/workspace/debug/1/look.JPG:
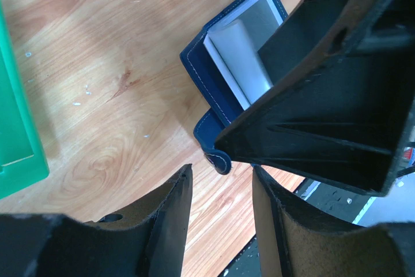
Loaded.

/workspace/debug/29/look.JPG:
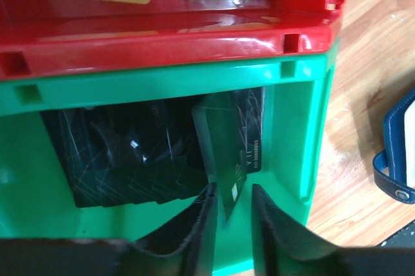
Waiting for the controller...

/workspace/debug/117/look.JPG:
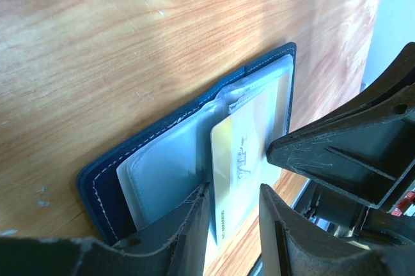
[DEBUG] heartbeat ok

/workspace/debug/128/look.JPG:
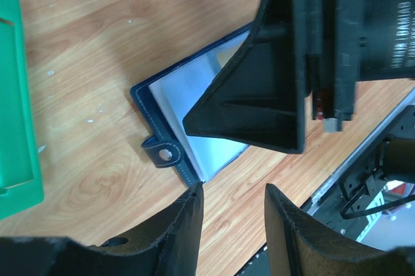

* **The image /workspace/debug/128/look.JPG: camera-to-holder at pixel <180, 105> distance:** 22.9 cm.
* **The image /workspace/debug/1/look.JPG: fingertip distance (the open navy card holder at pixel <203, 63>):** 6.9 cm.
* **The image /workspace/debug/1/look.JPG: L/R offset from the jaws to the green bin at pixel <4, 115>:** Left by 11.3 cm.
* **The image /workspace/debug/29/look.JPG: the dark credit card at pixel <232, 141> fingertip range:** 3.0 cm.
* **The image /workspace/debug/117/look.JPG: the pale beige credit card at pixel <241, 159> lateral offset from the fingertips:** Right by 0.4 cm.
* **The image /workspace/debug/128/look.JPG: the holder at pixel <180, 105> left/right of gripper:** Left.
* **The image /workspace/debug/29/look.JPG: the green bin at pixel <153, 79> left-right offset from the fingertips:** Left by 2.6 cm.
